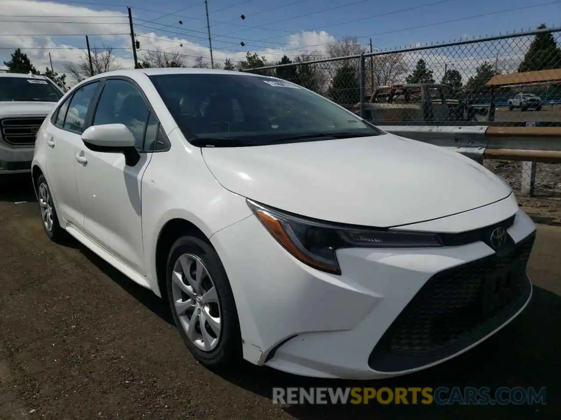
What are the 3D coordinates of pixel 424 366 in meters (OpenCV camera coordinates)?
(0.61, 0.66, 1.94)

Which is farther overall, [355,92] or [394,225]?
[355,92]

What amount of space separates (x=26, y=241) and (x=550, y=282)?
482 cm

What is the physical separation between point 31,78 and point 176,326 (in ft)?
25.3

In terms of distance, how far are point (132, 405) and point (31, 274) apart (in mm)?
2208

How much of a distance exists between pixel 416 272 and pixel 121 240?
200cm

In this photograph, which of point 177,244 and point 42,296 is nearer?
point 177,244

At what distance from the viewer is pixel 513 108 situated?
5867 mm

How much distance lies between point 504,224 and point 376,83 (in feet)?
20.4

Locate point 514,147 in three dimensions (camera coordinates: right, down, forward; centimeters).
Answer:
(238, -63, 468)

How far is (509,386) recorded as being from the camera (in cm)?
230

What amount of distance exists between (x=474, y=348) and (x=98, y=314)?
2.40m

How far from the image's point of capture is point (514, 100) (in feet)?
19.4

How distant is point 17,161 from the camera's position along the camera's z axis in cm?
675

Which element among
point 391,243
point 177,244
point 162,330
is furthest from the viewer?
point 162,330

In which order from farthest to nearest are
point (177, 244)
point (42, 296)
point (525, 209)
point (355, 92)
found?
point (355, 92), point (525, 209), point (42, 296), point (177, 244)

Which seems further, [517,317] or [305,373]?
[517,317]

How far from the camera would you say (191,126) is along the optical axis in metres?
2.72

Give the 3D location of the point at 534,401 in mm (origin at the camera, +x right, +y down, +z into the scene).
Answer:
(1210, 912, 2191)

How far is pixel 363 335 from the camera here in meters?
1.88

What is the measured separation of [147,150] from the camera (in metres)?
2.80

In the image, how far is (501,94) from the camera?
596cm

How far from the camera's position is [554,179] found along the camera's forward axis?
20.8ft
